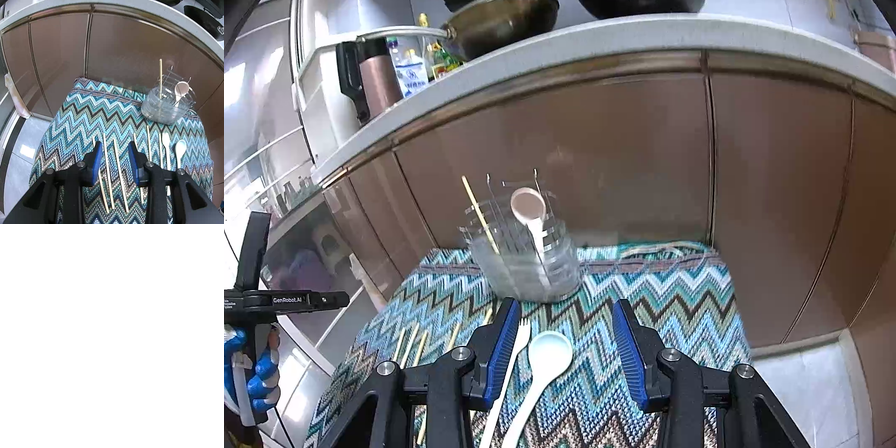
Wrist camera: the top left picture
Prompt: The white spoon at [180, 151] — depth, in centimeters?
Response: 26.1 cm

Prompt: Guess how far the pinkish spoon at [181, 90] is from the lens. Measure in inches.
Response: 10.5 in

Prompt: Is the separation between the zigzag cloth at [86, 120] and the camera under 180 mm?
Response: No

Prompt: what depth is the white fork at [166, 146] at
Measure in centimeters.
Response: 27.5 cm

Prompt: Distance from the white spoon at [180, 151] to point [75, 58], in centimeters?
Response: 46.9 cm

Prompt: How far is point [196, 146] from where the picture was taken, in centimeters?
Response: 29.4 cm

